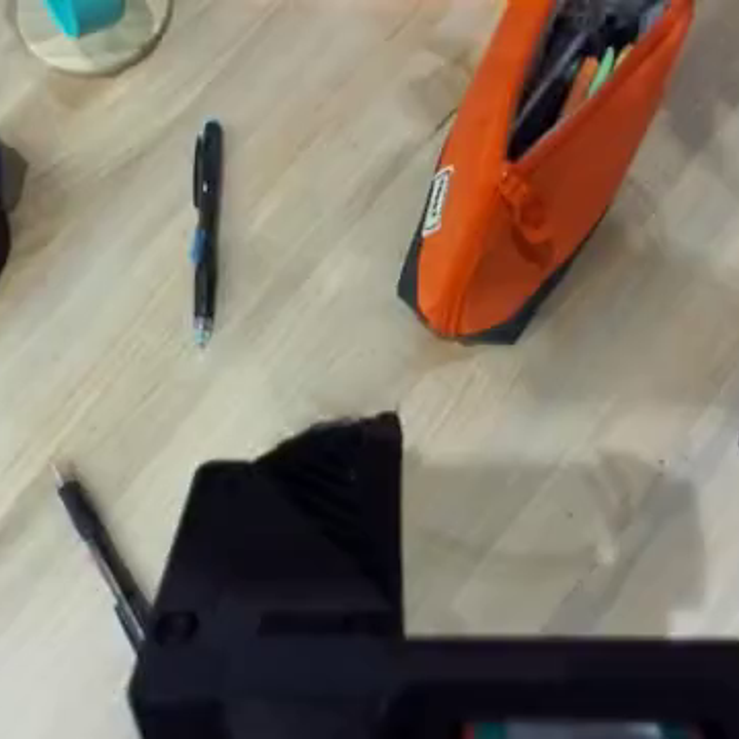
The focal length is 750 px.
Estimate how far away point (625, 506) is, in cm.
41.2
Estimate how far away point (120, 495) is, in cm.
42.7
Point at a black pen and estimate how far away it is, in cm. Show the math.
Location: (210, 140)
Opposite edges: (204, 345), (209, 122)
Size in the image = sqrt((209 - 204)^2 + (345 - 122)^2) = 223 px
True size ≈ 14.0 cm
Depth = focal length * true size / size in the image = 750 * 14.0 / 223 = 47.1 cm
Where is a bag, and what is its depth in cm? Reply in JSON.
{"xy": [512, 214], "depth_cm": 35.9}
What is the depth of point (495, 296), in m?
0.389
